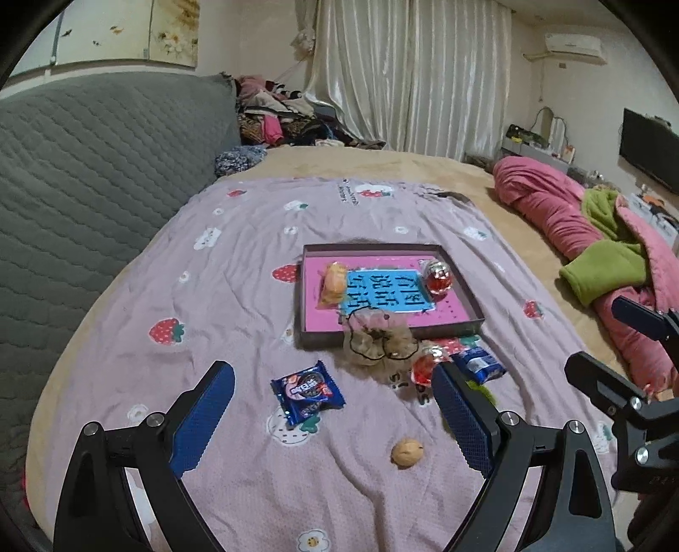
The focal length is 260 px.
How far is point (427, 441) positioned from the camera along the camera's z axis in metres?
0.264

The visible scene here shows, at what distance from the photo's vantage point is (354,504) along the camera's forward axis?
207 millimetres

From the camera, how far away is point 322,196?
78.6 cm

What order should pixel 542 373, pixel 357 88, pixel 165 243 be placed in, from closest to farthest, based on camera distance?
pixel 542 373 → pixel 165 243 → pixel 357 88

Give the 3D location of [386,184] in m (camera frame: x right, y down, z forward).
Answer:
(0.196, -0.399, 0.923)

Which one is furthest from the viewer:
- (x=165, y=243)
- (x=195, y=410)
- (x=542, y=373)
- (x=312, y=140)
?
(x=312, y=140)

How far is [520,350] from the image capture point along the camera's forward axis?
1.177ft

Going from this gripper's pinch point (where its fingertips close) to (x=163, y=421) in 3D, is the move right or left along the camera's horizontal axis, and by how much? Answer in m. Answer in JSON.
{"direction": "left", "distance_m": 0.057}

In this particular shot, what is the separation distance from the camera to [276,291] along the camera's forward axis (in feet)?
1.540

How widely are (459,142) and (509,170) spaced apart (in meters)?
2.103

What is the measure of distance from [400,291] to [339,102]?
2421mm

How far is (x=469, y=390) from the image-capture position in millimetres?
87

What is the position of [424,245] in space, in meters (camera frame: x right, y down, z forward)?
(0.198, -0.101, 0.556)

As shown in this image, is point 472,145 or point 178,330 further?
point 472,145

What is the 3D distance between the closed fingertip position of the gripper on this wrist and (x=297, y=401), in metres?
0.188

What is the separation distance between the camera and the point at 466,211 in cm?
76.7

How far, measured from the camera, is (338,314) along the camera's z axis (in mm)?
434

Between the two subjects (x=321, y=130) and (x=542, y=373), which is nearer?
(x=542, y=373)

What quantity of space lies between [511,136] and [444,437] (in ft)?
11.351

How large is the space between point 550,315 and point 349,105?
2.524 metres

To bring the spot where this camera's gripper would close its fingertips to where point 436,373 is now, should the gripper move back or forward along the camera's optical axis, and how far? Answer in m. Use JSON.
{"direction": "back", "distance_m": 0.020}

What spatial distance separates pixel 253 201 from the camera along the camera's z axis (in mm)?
744

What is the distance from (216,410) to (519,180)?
1.132m

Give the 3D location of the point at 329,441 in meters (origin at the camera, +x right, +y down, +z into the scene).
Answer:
(-0.006, 0.174, 0.267)

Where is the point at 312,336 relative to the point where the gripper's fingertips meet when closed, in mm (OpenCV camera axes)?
(-33, 32, 245)

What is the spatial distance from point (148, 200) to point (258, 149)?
2.834 feet

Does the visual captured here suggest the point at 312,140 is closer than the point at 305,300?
No
